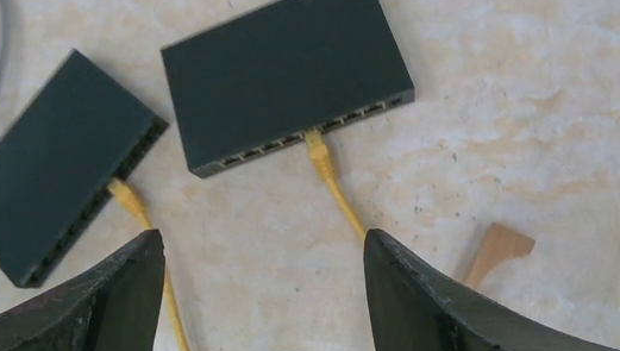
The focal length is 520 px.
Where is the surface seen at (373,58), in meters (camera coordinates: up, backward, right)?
(0.076, -0.338, 0.041)

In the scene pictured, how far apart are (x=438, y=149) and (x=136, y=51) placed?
0.815 ft

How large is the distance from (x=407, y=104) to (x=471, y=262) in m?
0.11

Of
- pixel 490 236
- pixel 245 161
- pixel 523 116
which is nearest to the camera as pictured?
pixel 490 236

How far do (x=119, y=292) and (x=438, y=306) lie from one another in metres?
0.06

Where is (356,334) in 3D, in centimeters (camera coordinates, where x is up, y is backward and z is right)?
(-9.9, -32.3, 2.8)

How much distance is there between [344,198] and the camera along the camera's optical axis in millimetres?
334

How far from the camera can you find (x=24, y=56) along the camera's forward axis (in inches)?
16.97

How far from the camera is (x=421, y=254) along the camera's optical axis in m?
0.33

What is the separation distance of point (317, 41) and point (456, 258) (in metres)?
0.17

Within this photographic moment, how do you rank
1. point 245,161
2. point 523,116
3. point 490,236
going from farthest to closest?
point 245,161 → point 523,116 → point 490,236

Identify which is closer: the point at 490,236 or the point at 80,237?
the point at 490,236

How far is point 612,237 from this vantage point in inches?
12.12

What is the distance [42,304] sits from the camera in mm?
87

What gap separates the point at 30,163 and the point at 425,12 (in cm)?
31.1

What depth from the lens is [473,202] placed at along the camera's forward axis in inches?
12.91

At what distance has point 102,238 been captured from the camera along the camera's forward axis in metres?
0.37

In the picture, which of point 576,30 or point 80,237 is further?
point 80,237

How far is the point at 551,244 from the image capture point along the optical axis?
31.3 centimetres

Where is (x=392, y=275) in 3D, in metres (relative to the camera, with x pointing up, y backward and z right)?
(-0.022, -0.116, 0.018)

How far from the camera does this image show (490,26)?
13.90 inches

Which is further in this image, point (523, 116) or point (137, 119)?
point (137, 119)

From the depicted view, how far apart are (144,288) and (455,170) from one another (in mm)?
254
